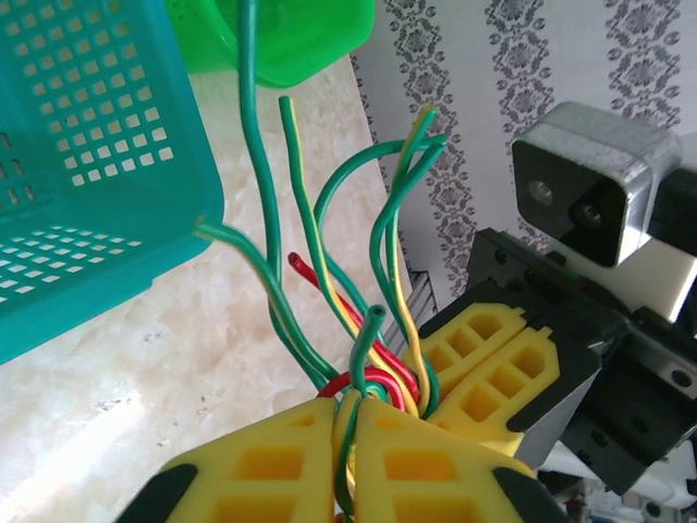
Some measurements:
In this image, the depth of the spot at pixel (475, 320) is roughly 6.4 inches.
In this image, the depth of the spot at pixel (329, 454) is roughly 2.7 inches.
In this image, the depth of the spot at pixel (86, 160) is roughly 9.8 inches.
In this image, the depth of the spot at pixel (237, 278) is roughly 15.3 inches.
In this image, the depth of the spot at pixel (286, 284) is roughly 17.6 inches.
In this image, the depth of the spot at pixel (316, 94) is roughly 20.3 inches.
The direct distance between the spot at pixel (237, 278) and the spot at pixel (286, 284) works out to 2.7 inches.
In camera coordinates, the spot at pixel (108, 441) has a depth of 11.1 inches.
